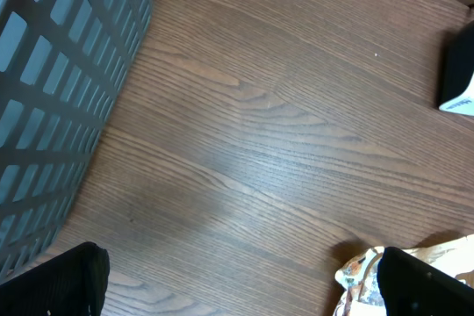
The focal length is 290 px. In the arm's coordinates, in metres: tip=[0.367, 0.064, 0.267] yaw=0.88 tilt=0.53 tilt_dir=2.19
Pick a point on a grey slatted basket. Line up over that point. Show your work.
Grey slatted basket: pixel (47, 51)
Where the gripper would land: (207, 195)
Error right in the picture ≈ -0.099 m
Error up in the picture ≈ 0.097 m
Picture right, in the arm's axes = (cos(yaw), sin(yaw)) = (cos(0.88), sin(0.88)) = (0.637, 0.771)
Picture up, in the arm's axes = (-sin(yaw), cos(yaw)) = (-0.771, 0.637)
Move = error right × picture right + error up × picture up = -0.099 × (0.637, 0.771) + 0.097 × (-0.771, 0.637) = (-0.138, -0.015) m
New position = tip + move = (0.367, 0.064) + (-0.138, -0.015) = (0.229, 0.049) m
Distance to move = √((-0.138)² + (-0.015)²) = 0.139 m
Lined up before moving (within 0.02 m)? 0.139 ≥ 0.02, so no
